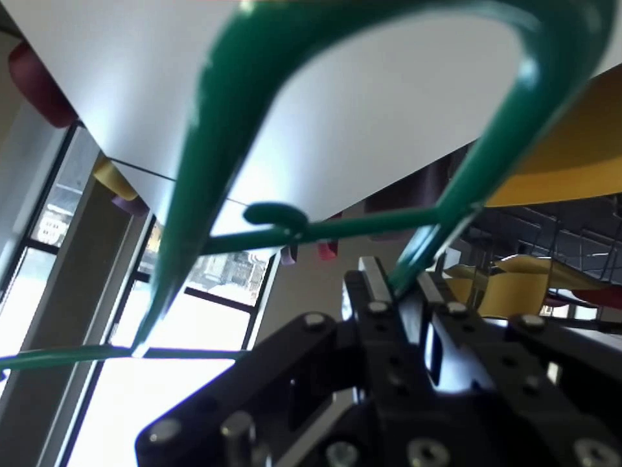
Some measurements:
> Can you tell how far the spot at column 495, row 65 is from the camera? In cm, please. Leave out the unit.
49.2
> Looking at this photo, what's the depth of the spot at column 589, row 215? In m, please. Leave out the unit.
2.593
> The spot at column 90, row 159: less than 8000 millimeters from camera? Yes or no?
Yes
